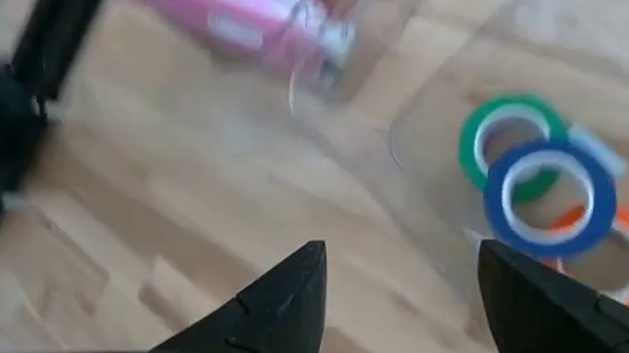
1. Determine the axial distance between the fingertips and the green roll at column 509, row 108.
approximately 5.8 in
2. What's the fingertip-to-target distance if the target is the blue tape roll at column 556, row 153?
approximately 5.3 in
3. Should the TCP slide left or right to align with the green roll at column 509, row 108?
right
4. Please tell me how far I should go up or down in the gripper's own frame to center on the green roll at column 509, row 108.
up 0.3 in
